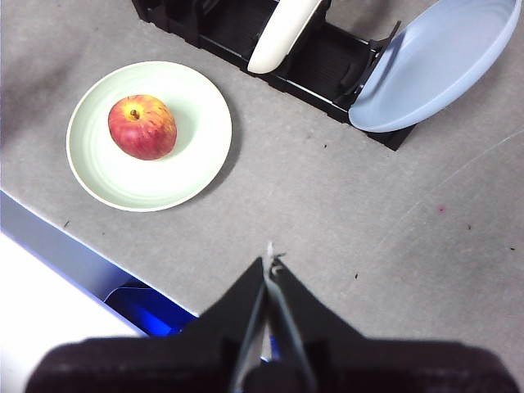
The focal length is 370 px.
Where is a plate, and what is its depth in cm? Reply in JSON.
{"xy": [196, 130], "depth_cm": 46.8}
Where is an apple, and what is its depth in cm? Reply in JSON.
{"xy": [142, 125], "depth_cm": 40.0}
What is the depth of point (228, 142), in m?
0.446
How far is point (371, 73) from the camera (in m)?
0.441
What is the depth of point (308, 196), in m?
0.452
